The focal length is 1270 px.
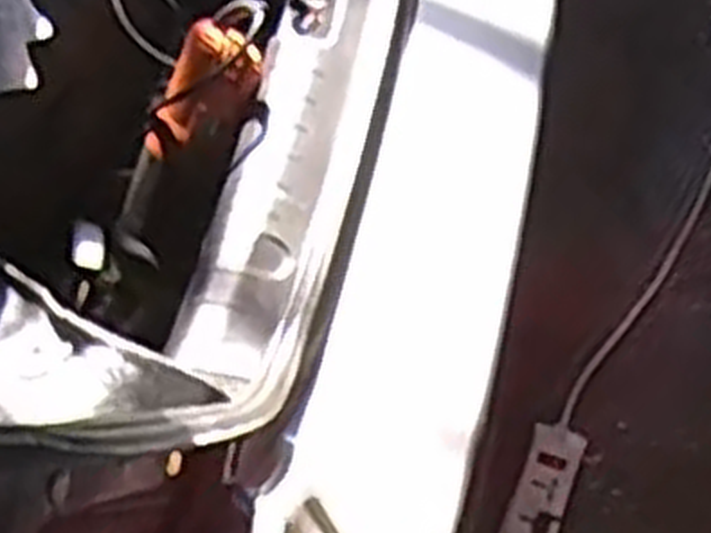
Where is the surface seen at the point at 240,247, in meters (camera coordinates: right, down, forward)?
(-0.080, -0.013, 0.889)

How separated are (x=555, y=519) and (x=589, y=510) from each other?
0.05m

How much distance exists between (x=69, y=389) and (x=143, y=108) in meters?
0.29

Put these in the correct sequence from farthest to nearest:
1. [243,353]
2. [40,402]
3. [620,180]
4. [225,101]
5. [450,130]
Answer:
[620,180] > [450,130] > [225,101] > [243,353] > [40,402]

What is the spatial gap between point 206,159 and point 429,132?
0.650 feet

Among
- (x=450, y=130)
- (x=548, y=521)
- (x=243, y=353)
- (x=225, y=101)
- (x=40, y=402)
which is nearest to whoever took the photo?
(x=40, y=402)

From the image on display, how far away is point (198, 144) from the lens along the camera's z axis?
947mm

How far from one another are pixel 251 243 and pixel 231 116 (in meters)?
0.11

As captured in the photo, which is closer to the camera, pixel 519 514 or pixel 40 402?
pixel 40 402

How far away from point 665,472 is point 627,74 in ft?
1.77

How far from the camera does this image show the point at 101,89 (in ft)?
3.17

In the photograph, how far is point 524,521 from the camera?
4.713 ft

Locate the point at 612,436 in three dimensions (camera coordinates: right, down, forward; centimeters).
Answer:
(30.4, 20.1, 148.4)

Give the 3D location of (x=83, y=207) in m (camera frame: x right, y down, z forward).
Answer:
(-0.206, -0.044, 0.976)

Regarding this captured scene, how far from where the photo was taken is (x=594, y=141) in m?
1.64

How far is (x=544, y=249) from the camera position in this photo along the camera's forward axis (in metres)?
1.58

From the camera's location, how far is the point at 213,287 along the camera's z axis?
869mm

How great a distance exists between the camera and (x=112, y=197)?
985mm

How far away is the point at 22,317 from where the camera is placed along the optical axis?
84.0 centimetres

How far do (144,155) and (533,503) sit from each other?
691mm

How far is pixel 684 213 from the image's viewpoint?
1638 millimetres

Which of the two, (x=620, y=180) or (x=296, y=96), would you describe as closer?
(x=296, y=96)

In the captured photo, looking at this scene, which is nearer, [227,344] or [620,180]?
[227,344]
